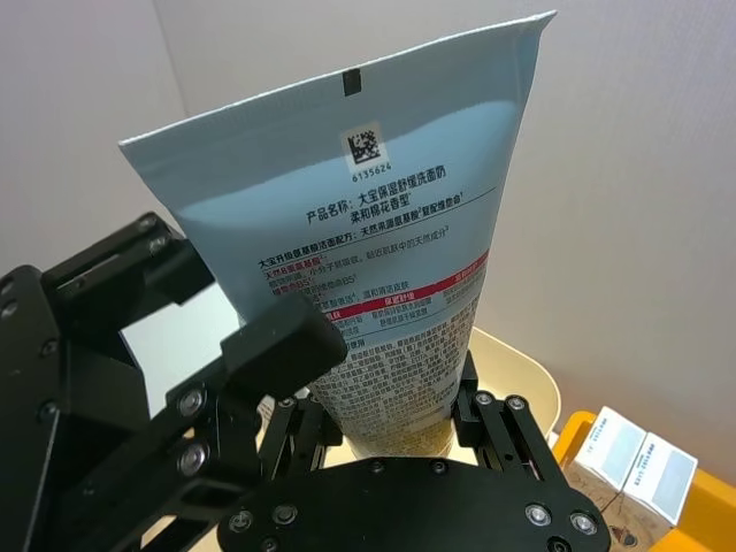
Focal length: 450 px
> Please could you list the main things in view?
There is a light blue tube, a black gripper, a cream container, two small boxes, an orange-yellow container and a pale wall.
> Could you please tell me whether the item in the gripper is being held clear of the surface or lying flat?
Held up, roughly upright
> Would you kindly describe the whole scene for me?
A black mechanical gripper is holding a light blue tube with Chinese printing up in front of the camera. Behind it is a cream-coloured container, and at the lower right two small boxes sit in something orange-yellow. The background is a plain, pale grey wall.
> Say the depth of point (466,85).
7.5 centimetres.
